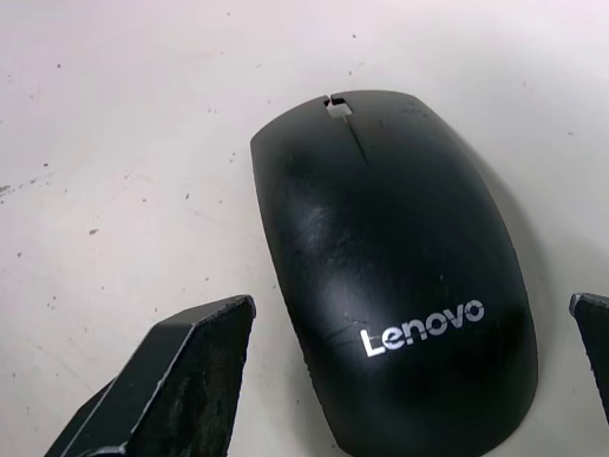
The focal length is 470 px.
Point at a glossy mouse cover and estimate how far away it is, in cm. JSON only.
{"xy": [394, 256], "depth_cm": 10.0}
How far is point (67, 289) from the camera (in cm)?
13.2
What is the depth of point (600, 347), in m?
0.091
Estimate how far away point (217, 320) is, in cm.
8.4
